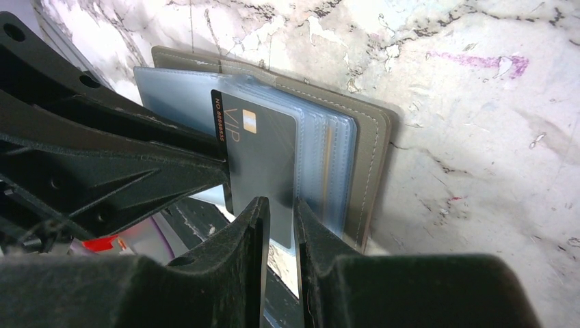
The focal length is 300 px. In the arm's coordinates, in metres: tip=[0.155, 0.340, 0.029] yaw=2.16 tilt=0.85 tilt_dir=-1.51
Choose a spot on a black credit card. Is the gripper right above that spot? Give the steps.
Black credit card: pixel (254, 129)
Where the gripper would land: (288, 199)
Error right in the image ≈ -0.018 m
Error up in the image ≈ 0.034 m
Image right, in the arm's axes = (cos(yaw), sin(yaw)) = (cos(2.16), sin(2.16)) = (-0.556, 0.831)
Image up, in the arm's axes = (-sin(yaw), cos(yaw)) = (-0.831, -0.556)
Move = error right * image right + error up * image up = -0.018 * (-0.556, 0.831) + 0.034 * (-0.831, -0.556) = (-0.018, -0.034) m
New position = tip + move = (0.155, 0.340) + (-0.018, -0.034) = (0.137, 0.306) m
Length of the move = sqrt((-0.018)^2 + (-0.034)^2) = 0.038 m
Lined up (within 0.02 m)? 0.038 >= 0.02, so no
